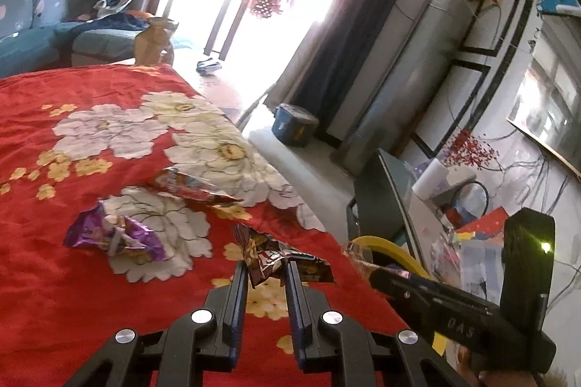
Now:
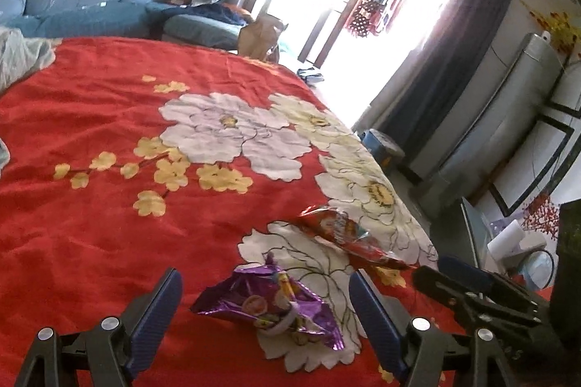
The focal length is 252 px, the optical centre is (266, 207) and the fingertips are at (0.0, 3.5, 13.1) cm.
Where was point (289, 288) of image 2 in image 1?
[122, 223]
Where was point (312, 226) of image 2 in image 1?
[153, 184]
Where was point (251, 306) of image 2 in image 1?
[96, 236]
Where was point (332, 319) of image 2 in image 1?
[158, 242]
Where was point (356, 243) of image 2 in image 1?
[185, 189]
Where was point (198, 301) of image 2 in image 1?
[66, 238]
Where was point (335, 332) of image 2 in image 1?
[157, 248]
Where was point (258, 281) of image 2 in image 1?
[94, 216]
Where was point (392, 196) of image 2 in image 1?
[243, 151]
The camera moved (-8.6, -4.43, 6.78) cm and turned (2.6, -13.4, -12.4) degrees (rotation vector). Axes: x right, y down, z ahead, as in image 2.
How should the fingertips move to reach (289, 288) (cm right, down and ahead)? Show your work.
In image 1: (122, 223)
Lens distortion: too large to triangulate
Estimated depth ≈ 12.2 cm
Right of the camera ≈ 1.1 cm
Down from the camera ≈ 4.1 cm
Offset = (right, down, depth) - fingertips = (1.1, 4.1, 12.2) - (0.0, 3.5, 13.1) = (1.1, 0.6, -0.9) cm
Would the fingertips close on that exact spot? yes
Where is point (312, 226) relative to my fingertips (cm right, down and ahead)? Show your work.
In image 1: (153, 184)
Lens distortion: too large to triangulate
Estimated depth ≈ 18.6 cm
Right of the camera = (x - centre x) · depth / focal length = (312 - 266) · 18.6 / 252 = 3.4 cm
Down from the camera = (y - centre y) · depth / focal length = (226 - 207) · 18.6 / 252 = 1.4 cm
Offset = (right, down, depth) - fingertips = (3.4, 1.4, 18.6) - (0.0, 3.5, 13.1) = (3.4, -2.1, 5.5) cm
Would the fingertips close on that exact spot? no
